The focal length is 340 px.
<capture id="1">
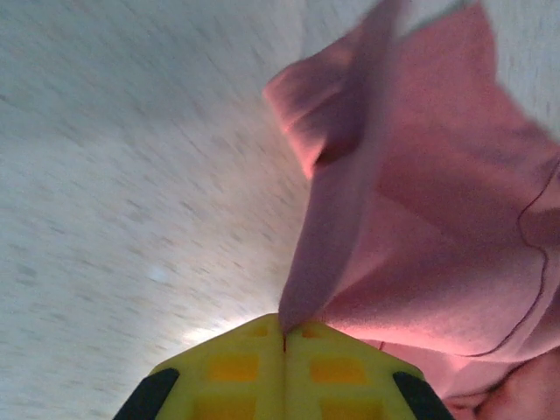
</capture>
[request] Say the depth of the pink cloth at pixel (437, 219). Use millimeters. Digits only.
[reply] 198
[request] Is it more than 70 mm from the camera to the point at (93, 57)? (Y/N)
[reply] Y
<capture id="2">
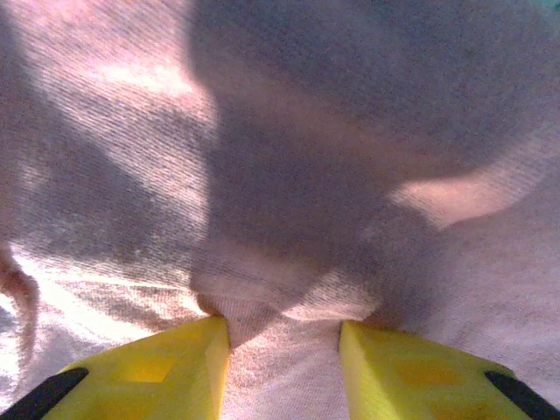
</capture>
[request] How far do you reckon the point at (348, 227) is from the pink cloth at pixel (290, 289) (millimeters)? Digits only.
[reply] 21
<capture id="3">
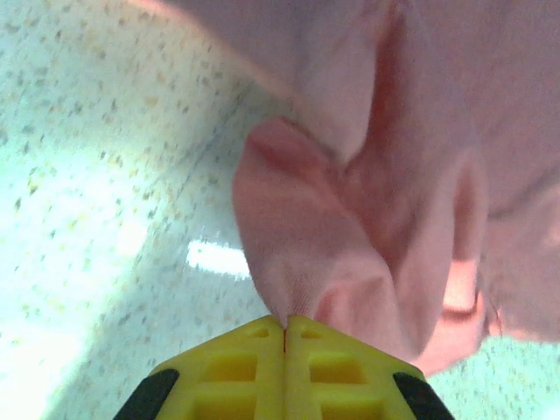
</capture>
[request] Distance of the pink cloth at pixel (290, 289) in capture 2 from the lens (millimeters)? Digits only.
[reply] 83
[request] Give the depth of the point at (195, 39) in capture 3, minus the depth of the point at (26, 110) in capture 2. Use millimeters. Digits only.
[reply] 65
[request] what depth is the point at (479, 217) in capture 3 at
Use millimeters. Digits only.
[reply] 155
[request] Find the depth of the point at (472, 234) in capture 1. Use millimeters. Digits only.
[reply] 202
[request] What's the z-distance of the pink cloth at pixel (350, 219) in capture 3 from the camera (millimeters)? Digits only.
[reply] 142
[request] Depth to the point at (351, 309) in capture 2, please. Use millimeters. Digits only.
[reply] 84
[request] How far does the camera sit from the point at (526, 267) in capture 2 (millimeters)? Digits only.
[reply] 80
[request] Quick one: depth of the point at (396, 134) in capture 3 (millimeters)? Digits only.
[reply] 142
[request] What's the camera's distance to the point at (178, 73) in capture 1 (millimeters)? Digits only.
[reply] 163
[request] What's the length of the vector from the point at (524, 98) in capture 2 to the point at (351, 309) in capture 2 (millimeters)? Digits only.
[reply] 57
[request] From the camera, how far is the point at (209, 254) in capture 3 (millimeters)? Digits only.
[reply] 157
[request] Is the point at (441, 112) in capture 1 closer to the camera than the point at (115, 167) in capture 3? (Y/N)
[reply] N
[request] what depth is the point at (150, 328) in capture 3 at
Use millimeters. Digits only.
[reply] 165
